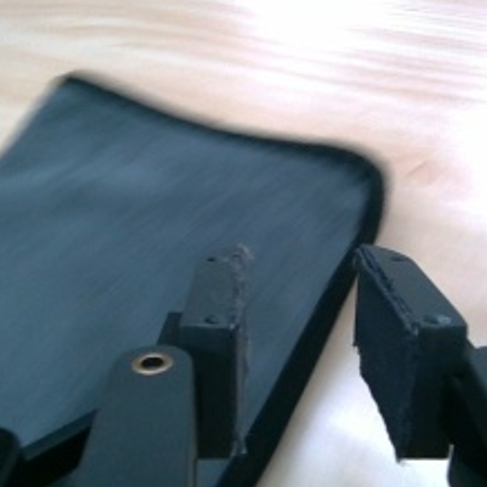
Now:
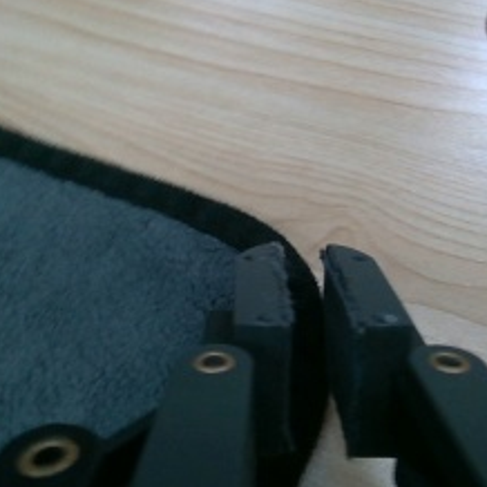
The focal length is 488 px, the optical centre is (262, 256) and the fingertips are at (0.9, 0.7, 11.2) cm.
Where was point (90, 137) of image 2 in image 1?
[257, 121]
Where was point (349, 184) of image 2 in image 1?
[427, 142]
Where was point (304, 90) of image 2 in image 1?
[394, 92]
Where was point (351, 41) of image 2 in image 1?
[423, 63]
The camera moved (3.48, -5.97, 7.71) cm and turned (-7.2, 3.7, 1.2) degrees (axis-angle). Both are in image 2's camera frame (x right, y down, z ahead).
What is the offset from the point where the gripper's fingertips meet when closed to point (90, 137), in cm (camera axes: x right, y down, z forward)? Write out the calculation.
In image 1: (257, 121)
Lens distortion: small
Corrected for the turn = (257, 121) rotated by (7.2, -3.7, -1.2) degrees = (221, 52)
Shift in x = 221 - 90 = 131 px
Pixels from centre = 221 - 262 = -41 px
Depth = (focal length * move right - pixels from centre * move ahead) / shift = (488 * 3.48 - (-41) * 7.71) / 131 = (1698.24 - (-316.11)) / 131 = 2014.35 / 131 = 15.4 cm
Right of the camera = (x - centre x) * depth / focal length = (90 - 262) * 15.4 / 488 = -5.4 cm
Down from the camera = (y - centre y) * depth / focal length = (137 - 256) * 15.4 / 488 = -3.8 cm
Offset = (right, down, depth) - fingertips = (-5.4, -3.8, 15.4) - (0.9, 0.7, 11.2) = (-6.3, -4.5, 4.2) cm
If I closed now, would that point be between the fingertips? no
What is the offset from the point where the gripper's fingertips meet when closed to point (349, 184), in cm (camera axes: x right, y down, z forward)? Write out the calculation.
In image 1: (427, 142)
Lens distortion: small
Corrected for the turn = (427, 142) rotated by (7.2, -3.7, -1.2) degrees = (395, 75)
Shift in y = 75 - 184 = -109 px
Pixels from centre = 75 - 256 = -181 px
Depth = (focal length * move down - pixels from centre * move ahead) / shift = (488 * (-5.97) - (-181) * 7.71) / (-109) = (-2913.36 - (-1395.51)) / (-109) = -1517.85 / (-109) = 13.9 cm
Right of the camera = (x - centre x) * depth / focal length = (349 - 262) * 13.9 / 488 = 2.5 cm
Down from the camera = (y - centre y) * depth / focal length = (184 - 256) * 13.9 / 488 = -2.1 cm
Offset = (right, down, depth) - fingertips = (2.5, -2.1, 13.9) - (0.9, 0.7, 11.2) = (1.6, -2.8, 2.7) cm
If I closed now, would that point be between the fingertips? no
